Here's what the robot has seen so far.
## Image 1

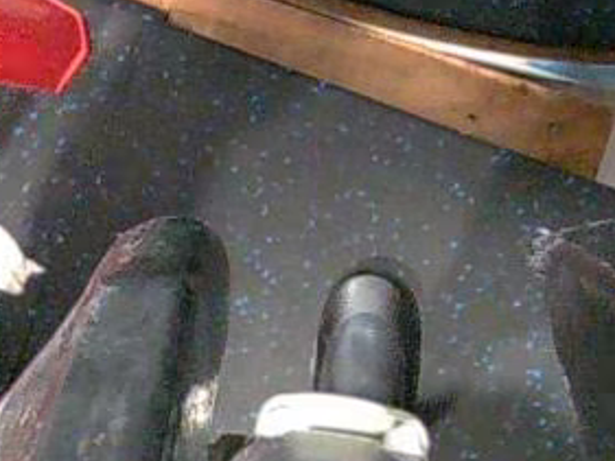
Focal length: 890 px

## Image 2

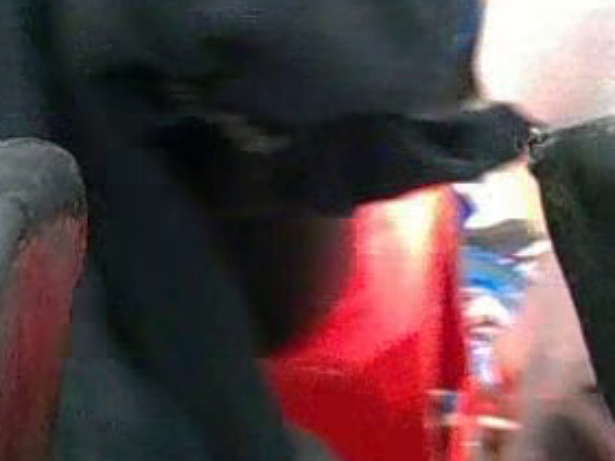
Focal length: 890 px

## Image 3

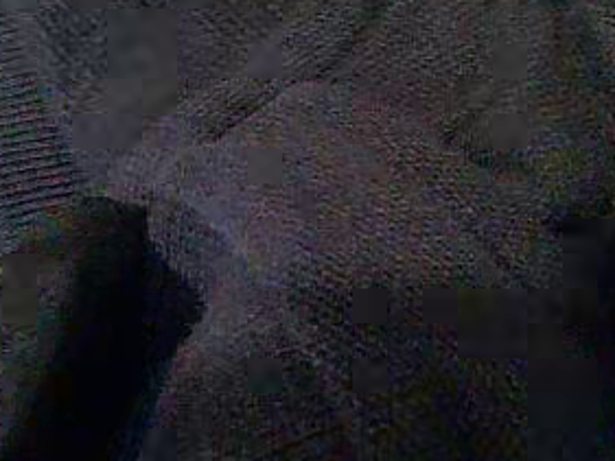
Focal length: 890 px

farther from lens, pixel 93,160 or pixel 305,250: Pixel 93,160.
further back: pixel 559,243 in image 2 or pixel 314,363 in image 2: Pixel 314,363 in image 2.
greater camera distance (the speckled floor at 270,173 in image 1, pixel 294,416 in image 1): The speckled floor at 270,173 in image 1.
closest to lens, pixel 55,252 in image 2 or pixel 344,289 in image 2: Pixel 55,252 in image 2.
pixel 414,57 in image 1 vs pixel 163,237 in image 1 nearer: Pixel 163,237 in image 1.
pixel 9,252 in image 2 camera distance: 69 mm.
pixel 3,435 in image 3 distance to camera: 62 mm.
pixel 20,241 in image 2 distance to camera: 71 mm.
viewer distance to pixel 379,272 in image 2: 512 mm.
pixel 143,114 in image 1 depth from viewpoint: 668 mm.
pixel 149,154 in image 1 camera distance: 668 mm.
